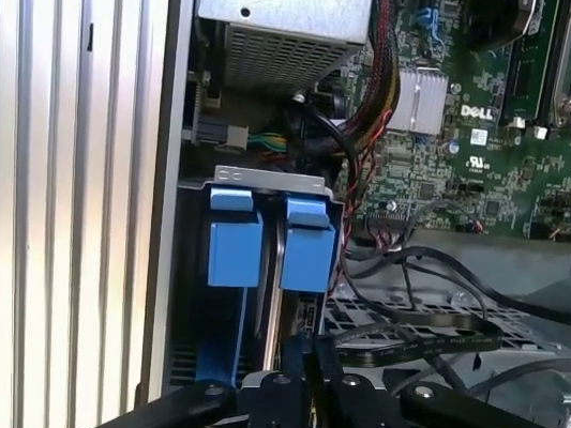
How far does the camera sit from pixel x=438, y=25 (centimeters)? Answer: 31.2cm
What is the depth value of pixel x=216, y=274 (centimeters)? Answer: 16.9cm
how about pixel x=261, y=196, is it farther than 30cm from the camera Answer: No
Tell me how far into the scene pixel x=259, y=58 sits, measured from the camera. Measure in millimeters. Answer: 195mm
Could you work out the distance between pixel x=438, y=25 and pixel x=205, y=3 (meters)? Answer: 0.224m
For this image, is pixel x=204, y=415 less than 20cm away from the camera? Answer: Yes
